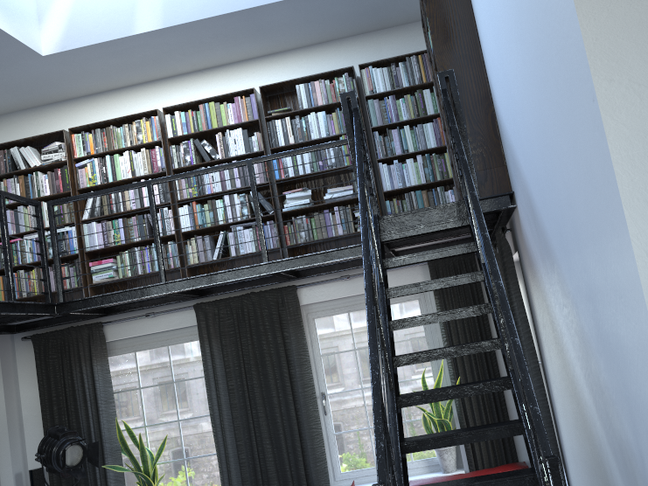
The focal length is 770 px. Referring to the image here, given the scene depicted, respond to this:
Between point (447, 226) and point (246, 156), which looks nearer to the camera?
point (447, 226)

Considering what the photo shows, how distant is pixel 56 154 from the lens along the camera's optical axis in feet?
23.3

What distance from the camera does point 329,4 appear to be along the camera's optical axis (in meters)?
6.28

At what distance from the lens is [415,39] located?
692 centimetres

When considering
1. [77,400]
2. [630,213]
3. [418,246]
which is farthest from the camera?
[77,400]

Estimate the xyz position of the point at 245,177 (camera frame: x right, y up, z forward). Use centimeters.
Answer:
(-69, 57, 679)

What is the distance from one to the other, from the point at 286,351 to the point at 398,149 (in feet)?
6.54

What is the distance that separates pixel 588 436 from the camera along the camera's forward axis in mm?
3553

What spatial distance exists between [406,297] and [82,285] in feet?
9.35

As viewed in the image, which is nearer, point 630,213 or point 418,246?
point 630,213

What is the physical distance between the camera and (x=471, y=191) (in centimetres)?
383

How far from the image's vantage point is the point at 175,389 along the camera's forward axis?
7.11 meters

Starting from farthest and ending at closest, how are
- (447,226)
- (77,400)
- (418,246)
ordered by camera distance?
1. (77,400)
2. (418,246)
3. (447,226)

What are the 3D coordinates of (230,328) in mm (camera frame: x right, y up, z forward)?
(-819, -746, 6856)

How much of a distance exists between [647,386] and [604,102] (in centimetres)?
81

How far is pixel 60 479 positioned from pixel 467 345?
467 centimetres

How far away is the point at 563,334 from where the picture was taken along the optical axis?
371cm

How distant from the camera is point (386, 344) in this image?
3778mm

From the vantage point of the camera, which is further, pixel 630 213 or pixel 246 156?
pixel 246 156

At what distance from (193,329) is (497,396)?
9.05 ft

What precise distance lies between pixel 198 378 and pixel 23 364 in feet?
5.34

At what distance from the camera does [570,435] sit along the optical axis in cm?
424

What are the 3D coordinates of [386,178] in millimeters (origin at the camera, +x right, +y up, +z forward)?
(530, 548, 6573)
